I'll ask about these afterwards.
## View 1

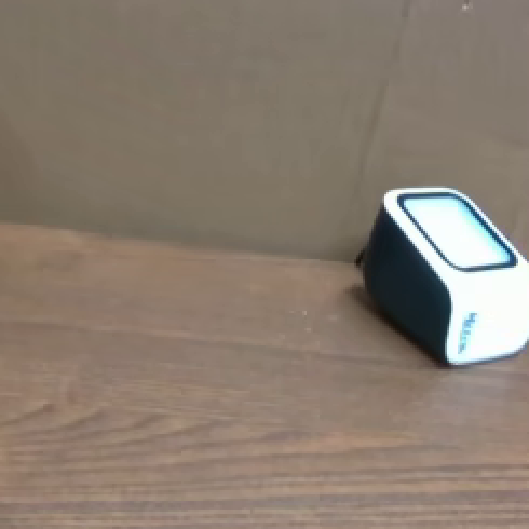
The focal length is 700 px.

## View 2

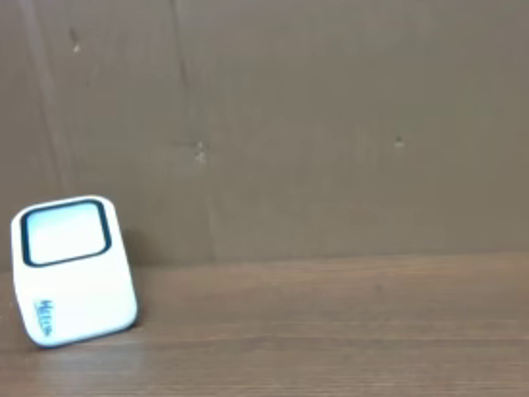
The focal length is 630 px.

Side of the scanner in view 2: left.
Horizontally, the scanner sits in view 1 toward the right.
